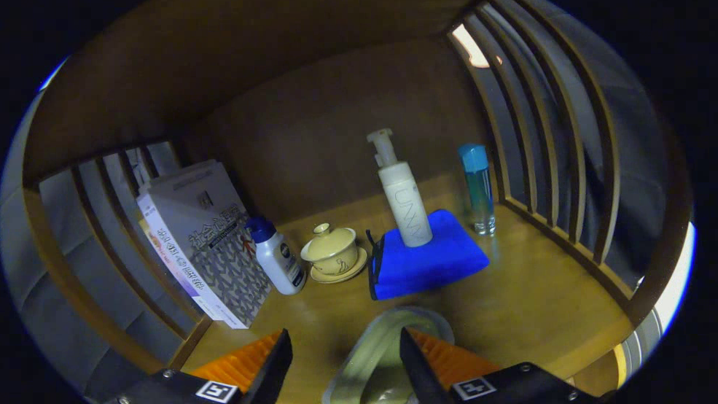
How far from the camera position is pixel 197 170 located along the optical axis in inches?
11.27

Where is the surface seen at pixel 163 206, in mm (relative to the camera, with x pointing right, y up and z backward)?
(-224, 3, -209)

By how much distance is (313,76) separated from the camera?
0.334 metres

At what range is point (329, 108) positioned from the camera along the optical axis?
0.354 metres

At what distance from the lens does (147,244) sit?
0.777 ft

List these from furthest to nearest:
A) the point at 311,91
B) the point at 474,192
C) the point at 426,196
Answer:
1. the point at 426,196
2. the point at 311,91
3. the point at 474,192

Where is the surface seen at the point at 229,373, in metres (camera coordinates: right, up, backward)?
(-0.058, -0.086, -0.067)

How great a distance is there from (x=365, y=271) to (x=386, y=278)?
63mm

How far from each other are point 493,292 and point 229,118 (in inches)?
19.32

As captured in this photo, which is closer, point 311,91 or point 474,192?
point 474,192

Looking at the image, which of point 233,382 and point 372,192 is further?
point 372,192

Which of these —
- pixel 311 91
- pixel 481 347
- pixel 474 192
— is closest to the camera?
pixel 481 347

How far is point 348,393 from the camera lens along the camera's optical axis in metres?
0.103

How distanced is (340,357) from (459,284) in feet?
0.531

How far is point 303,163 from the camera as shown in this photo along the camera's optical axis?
0.388 m

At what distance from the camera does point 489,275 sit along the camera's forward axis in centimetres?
23.8

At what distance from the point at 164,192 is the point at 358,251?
28.6cm

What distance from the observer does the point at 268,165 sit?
39.0 cm

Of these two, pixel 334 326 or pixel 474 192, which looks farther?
pixel 474 192

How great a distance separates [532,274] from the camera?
8.19 inches

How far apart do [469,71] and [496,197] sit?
0.260m

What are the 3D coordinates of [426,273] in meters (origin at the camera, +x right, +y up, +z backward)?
(0.081, -0.093, -0.262)

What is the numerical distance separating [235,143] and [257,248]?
0.738ft
